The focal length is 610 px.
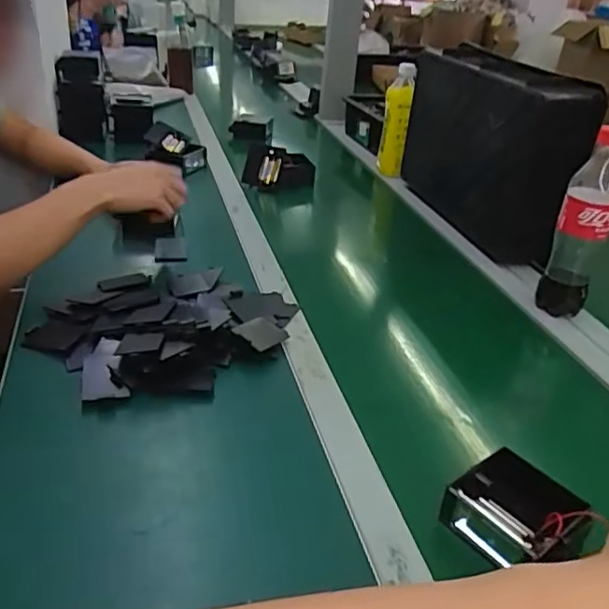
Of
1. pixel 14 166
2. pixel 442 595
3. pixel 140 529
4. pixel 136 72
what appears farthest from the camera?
pixel 136 72

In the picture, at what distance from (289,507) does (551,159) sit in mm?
700

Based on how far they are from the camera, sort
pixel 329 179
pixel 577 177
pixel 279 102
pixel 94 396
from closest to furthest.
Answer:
1. pixel 94 396
2. pixel 577 177
3. pixel 329 179
4. pixel 279 102

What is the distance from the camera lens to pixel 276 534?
484mm

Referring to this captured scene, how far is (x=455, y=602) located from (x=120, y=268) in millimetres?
737

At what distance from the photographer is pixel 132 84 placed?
1.701 metres

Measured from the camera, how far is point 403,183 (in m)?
1.221

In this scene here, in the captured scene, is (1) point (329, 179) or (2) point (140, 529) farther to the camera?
(1) point (329, 179)

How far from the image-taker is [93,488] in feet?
1.681

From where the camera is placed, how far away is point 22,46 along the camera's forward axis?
88.8 centimetres

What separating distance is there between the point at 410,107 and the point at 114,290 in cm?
72.9

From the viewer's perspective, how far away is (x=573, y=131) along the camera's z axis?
2.904 feet

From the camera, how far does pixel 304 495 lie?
19.96 inches

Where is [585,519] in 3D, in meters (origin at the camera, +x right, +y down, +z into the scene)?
(0.220, 0.169, 0.482)

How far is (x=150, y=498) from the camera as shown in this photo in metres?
0.502

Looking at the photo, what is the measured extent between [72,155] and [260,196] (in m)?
0.364

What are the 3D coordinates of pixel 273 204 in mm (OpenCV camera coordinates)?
(-61, -195, 1174)

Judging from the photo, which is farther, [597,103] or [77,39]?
[77,39]

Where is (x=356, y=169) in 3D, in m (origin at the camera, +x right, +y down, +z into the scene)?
(0.126, -0.330, 1.481)

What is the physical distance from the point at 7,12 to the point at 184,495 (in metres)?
0.698

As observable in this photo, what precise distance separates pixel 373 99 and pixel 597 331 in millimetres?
910

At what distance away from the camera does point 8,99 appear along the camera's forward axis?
1.039 metres
